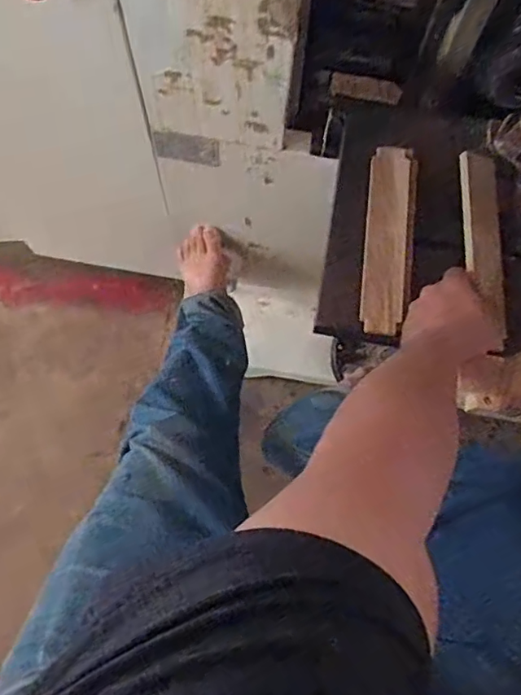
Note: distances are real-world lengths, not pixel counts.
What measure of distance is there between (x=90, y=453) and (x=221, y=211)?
783 mm

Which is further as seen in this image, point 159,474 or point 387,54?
point 387,54

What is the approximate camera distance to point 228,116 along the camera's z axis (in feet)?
2.406

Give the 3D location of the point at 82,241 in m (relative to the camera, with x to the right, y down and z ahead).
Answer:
(-0.340, -0.203, 1.024)

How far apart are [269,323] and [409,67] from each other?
71.0 cm

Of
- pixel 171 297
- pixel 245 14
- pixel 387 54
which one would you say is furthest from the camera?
pixel 171 297

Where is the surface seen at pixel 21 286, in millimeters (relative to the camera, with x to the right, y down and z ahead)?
(-627, -159, 1407)

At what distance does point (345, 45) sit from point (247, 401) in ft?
3.051

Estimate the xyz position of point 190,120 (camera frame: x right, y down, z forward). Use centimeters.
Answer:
(-9.9, -31.8, 75.0)

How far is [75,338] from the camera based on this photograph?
1412 mm

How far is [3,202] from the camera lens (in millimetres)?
1007

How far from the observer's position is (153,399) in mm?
817

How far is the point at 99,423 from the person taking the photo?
4.639 ft

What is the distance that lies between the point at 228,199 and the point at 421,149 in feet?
1.072

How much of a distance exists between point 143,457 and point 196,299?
430 mm

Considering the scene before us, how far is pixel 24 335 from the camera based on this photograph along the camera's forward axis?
1.419 meters

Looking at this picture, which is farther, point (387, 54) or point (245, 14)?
point (387, 54)

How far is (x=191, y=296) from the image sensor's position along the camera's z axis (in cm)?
105.5

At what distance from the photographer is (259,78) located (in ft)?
2.133

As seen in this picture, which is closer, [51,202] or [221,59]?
[221,59]

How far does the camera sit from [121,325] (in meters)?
1.392

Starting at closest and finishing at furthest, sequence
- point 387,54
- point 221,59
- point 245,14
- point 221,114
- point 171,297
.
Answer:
point 245,14, point 221,59, point 221,114, point 387,54, point 171,297

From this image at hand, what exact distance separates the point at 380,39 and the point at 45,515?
1.323 meters
